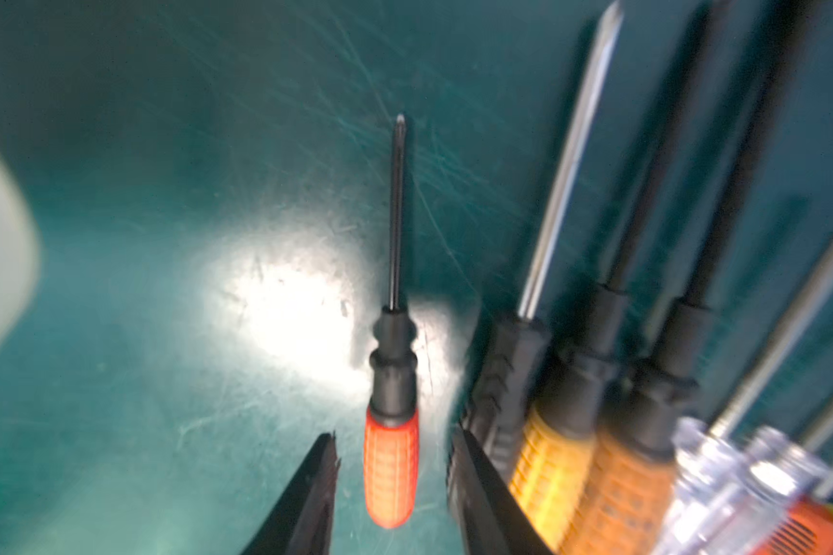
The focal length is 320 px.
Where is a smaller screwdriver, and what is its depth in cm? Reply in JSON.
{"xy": [390, 439], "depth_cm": 9.7}
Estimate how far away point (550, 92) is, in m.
0.079
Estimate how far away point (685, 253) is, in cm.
9.0
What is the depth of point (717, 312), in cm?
9.6
